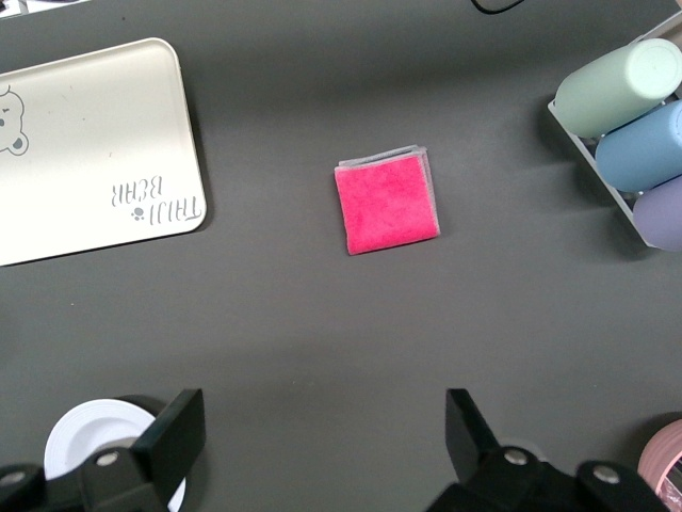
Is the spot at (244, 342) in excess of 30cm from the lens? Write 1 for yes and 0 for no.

1

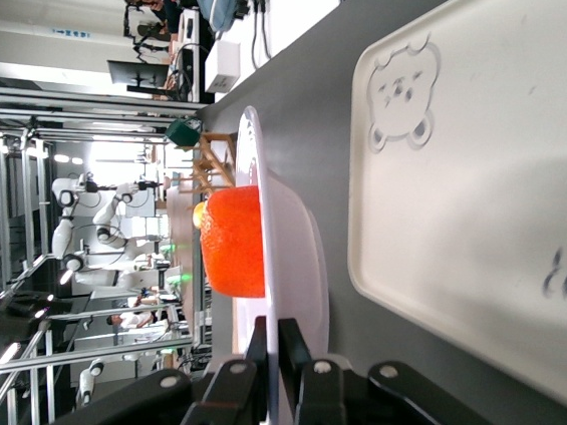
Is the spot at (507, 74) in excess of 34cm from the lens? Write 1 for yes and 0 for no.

0

